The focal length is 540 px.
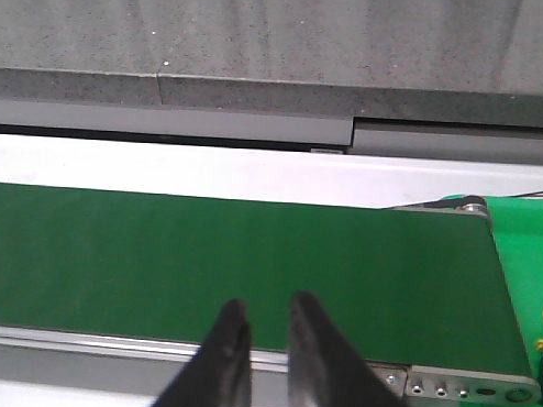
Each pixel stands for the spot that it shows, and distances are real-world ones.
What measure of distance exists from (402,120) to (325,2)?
0.226m

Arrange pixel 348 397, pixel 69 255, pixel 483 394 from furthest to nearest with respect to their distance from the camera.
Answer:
pixel 69 255
pixel 483 394
pixel 348 397

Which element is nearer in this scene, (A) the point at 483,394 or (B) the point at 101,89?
(A) the point at 483,394

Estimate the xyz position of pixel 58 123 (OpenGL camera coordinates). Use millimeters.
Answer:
(-256, 96, -648)

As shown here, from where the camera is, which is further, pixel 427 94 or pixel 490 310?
pixel 427 94

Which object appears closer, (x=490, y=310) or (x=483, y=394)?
(x=483, y=394)

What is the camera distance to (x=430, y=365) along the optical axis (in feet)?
1.127

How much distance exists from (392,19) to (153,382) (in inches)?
26.30

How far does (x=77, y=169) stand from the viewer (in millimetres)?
600

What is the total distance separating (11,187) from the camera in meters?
0.480

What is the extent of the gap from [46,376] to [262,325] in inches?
7.17

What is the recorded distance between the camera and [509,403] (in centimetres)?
34.7

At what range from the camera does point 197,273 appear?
0.405 metres

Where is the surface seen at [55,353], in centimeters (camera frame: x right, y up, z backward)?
(-17.3, -12.0, -43.7)

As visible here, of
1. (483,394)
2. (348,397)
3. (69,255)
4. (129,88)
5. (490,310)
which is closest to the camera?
(348,397)

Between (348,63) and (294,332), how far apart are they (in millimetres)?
513

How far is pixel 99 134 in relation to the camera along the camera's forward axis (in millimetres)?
652

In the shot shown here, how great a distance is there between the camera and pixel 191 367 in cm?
9.3

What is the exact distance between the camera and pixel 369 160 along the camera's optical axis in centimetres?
61.5

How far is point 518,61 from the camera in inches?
23.12

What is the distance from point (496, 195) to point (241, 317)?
514 mm

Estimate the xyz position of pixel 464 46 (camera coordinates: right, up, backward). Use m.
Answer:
(0.220, 0.179, -0.614)

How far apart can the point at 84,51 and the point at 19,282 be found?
320 mm
